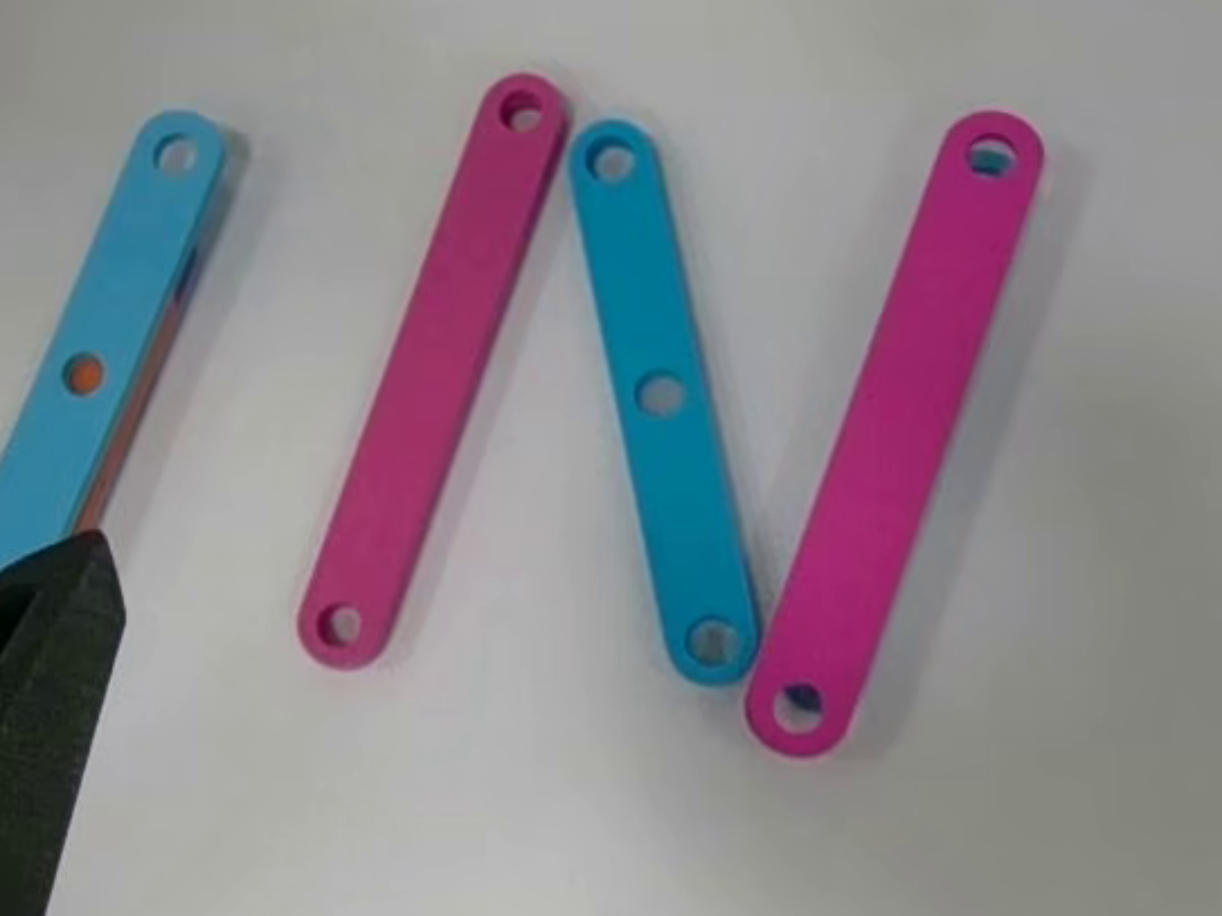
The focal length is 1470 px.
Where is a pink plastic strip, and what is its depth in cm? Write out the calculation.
Location: (403, 458)
Opposite edges: (331, 664), (536, 77)
Apparent span = sqrt((536 - 331)**2 + (664 - 77)**2) = 622 px
Physical span ~ 12.7 cm
Distance from the camera = focal length * physical span / apparent span = 1470 * 12.7 / 622 = 30.0 cm
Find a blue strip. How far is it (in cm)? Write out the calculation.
Location: (613, 154)
Opposite edges: (603, 124), (723, 683)
Apparent span = sqrt((723 - 603)**2 + (683 - 124)**2) = 572 px
Physical span ~ 11.7 cm
Distance from the camera = focal length * physical span / apparent span = 1470 * 11.7 / 572 = 30.1 cm
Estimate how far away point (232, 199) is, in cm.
31.5
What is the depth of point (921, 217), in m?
0.28
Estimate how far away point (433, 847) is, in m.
0.28
